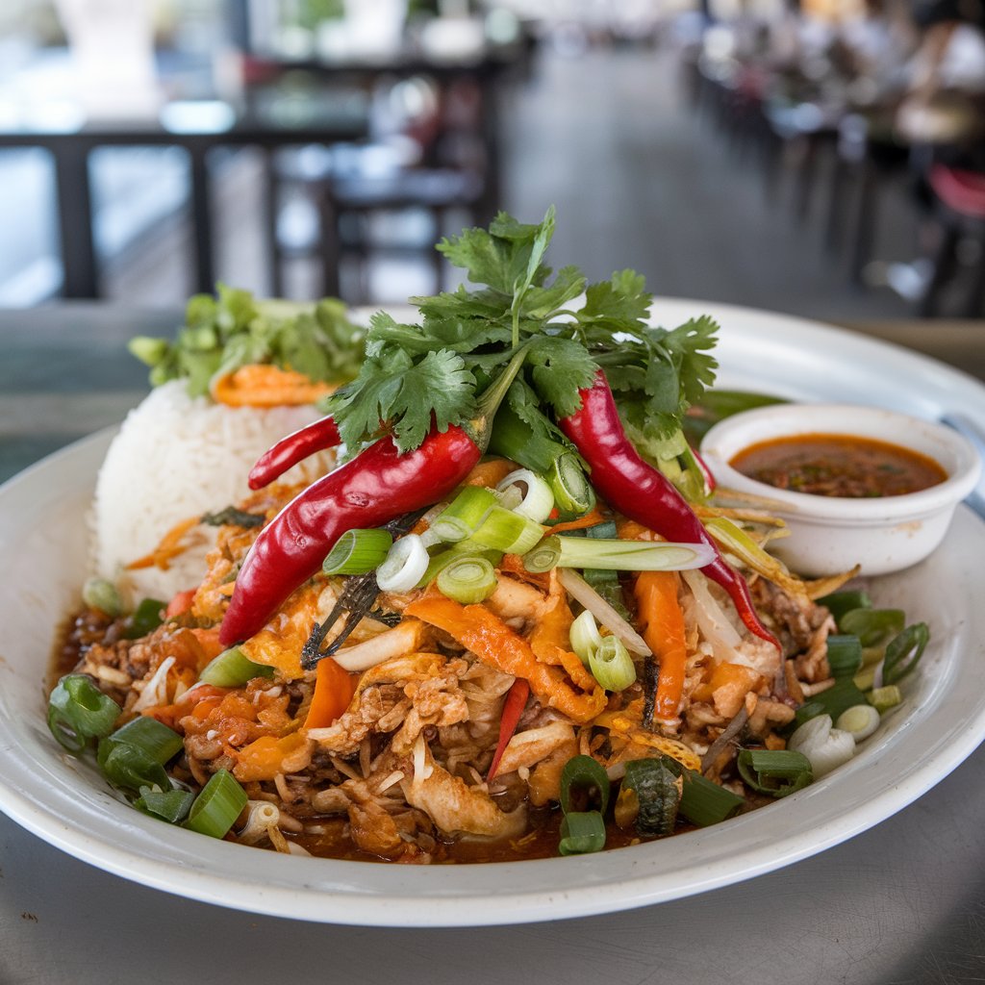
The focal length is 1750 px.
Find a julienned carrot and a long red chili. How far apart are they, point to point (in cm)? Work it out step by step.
Julienned carrot: pixel (507, 654), depth ≈ 40.6 cm
Long red chili: pixel (646, 492), depth ≈ 42.7 cm
Offset across the image ≈ 5.1 cm
Depth offset = 42.7 − 40.6 = 2.1 cm
Straight-line distance = √(offset across the image² + depth offset²) = √(5.1² + 2.1²) = 5.5 cm
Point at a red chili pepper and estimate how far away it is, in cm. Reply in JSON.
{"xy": [355, 507], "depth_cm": 41.4}
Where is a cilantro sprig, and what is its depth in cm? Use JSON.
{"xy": [535, 326], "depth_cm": 42.0}
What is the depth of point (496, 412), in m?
0.42
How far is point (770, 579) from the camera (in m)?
0.46
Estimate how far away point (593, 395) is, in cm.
41.8
